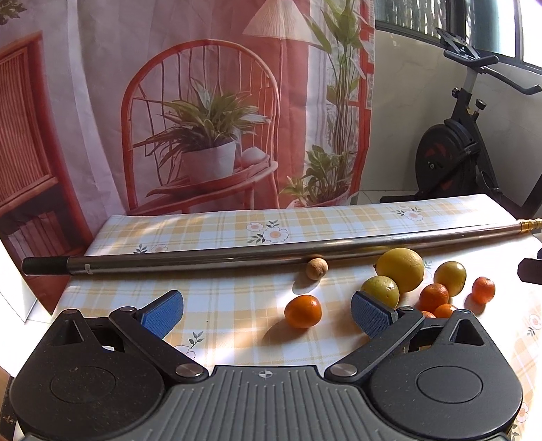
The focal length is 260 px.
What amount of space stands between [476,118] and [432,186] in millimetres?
455

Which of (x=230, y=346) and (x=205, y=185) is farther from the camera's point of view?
(x=205, y=185)

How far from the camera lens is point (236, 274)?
33.0 cm

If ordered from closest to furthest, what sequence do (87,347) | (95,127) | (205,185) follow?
(87,347)
(95,127)
(205,185)

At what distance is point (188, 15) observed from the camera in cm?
39.0

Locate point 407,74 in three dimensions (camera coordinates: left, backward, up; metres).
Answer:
(-0.758, -1.150, 0.821)

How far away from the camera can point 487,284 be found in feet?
0.821

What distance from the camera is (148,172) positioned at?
1.674 ft

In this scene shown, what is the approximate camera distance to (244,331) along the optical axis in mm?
259

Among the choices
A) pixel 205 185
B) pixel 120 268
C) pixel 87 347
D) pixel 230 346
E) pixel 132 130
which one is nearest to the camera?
pixel 87 347

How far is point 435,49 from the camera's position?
1.050 metres

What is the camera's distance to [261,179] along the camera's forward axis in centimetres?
72.4

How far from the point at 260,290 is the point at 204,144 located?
385mm

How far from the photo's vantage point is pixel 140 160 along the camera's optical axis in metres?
0.486

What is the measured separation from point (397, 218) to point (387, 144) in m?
1.094

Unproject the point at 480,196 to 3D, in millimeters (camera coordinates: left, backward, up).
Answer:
(-552, -525, 70)

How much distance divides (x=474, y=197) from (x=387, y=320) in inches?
25.07

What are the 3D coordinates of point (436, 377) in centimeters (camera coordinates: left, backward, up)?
(-4.4, -4.9, -4.0)

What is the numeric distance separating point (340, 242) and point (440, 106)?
1472 mm

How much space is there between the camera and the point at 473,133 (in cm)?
87.1

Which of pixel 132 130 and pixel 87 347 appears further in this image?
pixel 132 130

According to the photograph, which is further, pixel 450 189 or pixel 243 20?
pixel 450 189

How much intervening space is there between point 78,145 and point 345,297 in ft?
1.682
